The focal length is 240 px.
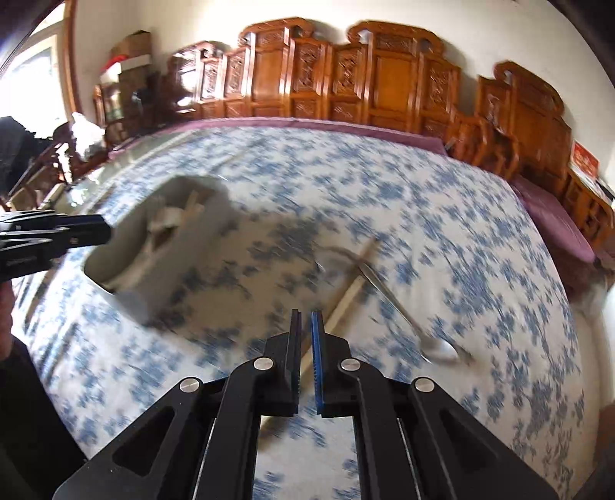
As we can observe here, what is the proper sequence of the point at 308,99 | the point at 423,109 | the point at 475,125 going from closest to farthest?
the point at 475,125 → the point at 423,109 → the point at 308,99

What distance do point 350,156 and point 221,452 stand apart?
1.701 feet

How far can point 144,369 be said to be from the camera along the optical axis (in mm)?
167

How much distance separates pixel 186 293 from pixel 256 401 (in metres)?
0.20

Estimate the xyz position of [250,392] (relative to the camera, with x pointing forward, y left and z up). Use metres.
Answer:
(0.064, 0.018, -0.041)

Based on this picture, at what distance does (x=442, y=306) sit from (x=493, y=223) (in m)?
0.25

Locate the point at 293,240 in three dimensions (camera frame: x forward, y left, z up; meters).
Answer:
(0.286, 0.015, 0.024)

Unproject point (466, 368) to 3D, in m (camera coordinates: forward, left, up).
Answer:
(0.167, -0.150, -0.102)

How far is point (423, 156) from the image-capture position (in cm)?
50.2

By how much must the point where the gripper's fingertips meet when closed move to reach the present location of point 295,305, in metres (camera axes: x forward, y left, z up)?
(0.094, 0.011, -0.007)

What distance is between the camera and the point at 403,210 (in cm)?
33.2

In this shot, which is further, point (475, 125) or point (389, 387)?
point (475, 125)

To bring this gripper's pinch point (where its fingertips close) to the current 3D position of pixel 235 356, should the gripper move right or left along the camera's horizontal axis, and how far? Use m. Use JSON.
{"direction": "left", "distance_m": 0.062}

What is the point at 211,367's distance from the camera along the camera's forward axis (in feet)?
0.58

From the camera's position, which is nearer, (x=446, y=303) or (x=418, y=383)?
(x=418, y=383)

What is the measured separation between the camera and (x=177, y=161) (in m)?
0.50

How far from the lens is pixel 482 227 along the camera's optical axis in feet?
1.02

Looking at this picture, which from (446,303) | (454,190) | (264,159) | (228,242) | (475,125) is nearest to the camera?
(446,303)

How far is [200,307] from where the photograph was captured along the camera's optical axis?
21.9 centimetres

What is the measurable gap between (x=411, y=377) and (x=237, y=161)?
0.49m

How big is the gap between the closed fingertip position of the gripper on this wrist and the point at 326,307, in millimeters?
94

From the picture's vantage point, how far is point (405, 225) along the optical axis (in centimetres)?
30.7

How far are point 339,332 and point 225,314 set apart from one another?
108mm

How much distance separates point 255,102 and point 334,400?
1.54 m

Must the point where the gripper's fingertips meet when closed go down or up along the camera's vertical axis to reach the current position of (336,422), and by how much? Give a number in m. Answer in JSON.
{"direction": "down", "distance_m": 0.086}

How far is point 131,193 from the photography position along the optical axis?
40.4 centimetres

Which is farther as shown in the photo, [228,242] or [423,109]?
[423,109]
